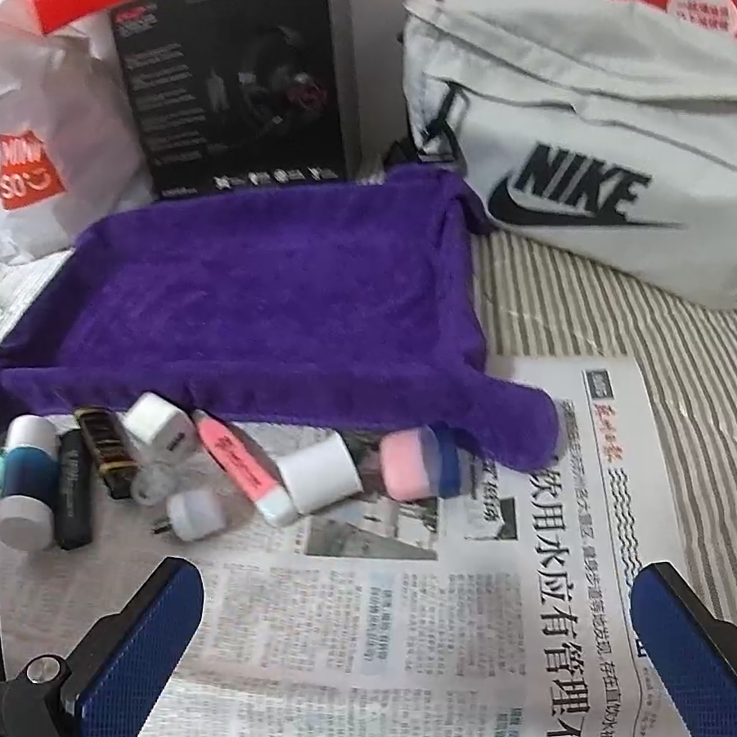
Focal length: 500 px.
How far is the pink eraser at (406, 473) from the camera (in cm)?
23.6
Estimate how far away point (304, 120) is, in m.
0.39
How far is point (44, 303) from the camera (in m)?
0.31
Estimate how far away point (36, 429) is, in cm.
23.6
